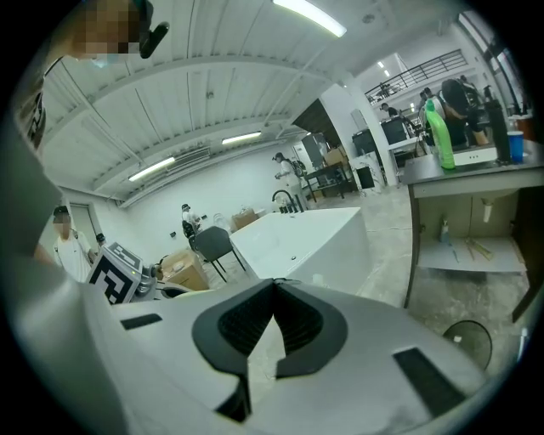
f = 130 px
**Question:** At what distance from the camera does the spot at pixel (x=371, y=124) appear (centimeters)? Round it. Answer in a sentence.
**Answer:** In camera coordinates, the spot at pixel (x=371, y=124) has a depth of 183 cm.

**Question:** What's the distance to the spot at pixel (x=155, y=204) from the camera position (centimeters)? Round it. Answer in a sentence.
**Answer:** In camera coordinates, the spot at pixel (x=155, y=204) has a depth of 308 cm.

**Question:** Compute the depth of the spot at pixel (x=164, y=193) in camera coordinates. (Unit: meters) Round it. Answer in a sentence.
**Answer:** The spot at pixel (x=164, y=193) sits 3.20 m from the camera.

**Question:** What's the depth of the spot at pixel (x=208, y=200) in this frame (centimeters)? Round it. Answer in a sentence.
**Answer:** The depth of the spot at pixel (x=208, y=200) is 376 cm.

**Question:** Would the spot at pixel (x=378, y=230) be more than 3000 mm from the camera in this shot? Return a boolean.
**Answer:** False

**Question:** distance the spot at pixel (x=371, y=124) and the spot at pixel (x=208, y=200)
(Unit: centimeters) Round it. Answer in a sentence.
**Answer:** The spot at pixel (x=208, y=200) lies at a distance from the spot at pixel (x=371, y=124) of about 458 cm.

